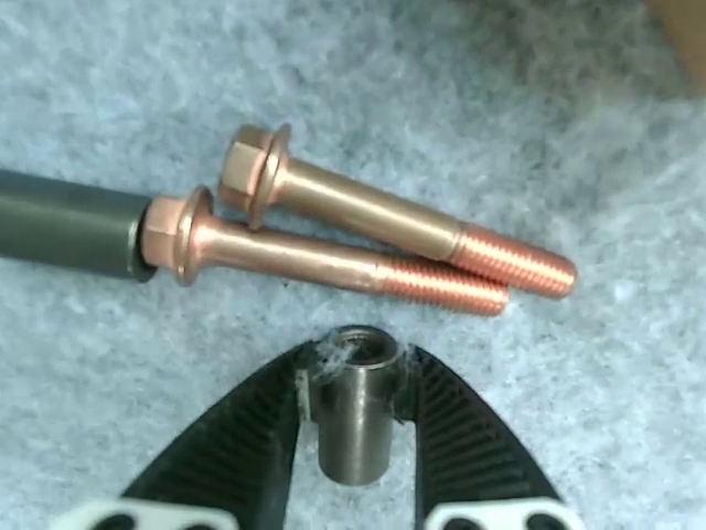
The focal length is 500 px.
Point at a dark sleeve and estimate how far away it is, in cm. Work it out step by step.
Position in the image: (66, 226)
Endpoints: (69, 267), (84, 185)
Apparent size = sqrt((84 - 69)^2 + (267 - 185)^2) = 83 px
Actual size: about 1.6 cm
Depth = focal length * actual size / apparent size = 500 * 1.6 / 83 = 9.6 cm
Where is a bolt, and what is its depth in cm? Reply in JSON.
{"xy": [375, 216], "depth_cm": 9.6}
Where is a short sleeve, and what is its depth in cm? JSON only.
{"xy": [353, 414], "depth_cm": 10.7}
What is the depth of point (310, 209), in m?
0.095
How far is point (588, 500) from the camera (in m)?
0.139
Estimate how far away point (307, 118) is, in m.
0.098
